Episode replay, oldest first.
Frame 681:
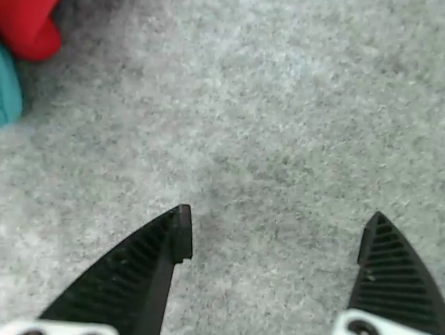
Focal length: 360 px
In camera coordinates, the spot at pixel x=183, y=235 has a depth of 12.2 cm.
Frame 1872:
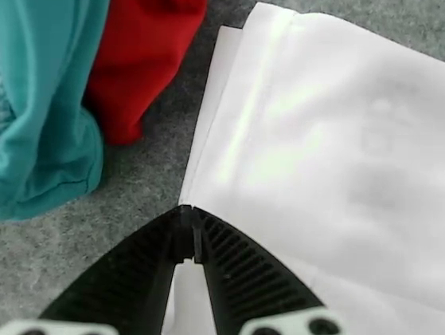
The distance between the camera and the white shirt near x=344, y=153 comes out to 16.1 cm.
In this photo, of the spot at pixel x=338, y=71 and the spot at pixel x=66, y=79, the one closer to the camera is the spot at pixel x=66, y=79.
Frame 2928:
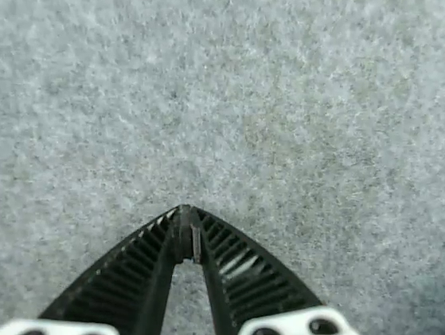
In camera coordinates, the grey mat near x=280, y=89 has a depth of 15.3 cm.
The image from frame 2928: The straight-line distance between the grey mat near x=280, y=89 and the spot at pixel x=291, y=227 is 6.0 cm.
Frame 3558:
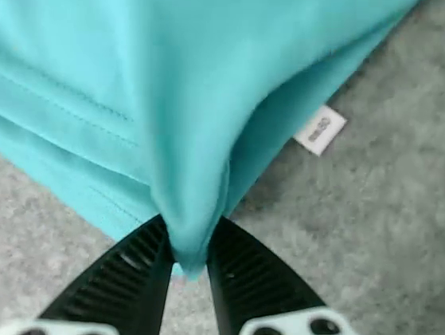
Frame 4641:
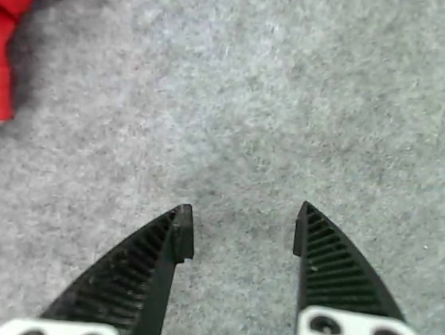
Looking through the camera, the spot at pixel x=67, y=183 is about 14.6 cm away.
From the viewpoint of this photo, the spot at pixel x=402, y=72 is 15.2 cm away.
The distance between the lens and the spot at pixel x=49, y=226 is 14.7 cm.
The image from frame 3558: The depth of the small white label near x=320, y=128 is 12.6 cm.
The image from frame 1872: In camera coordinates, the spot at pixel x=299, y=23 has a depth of 17.5 cm.
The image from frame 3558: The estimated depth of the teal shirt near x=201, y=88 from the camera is 12.5 cm.
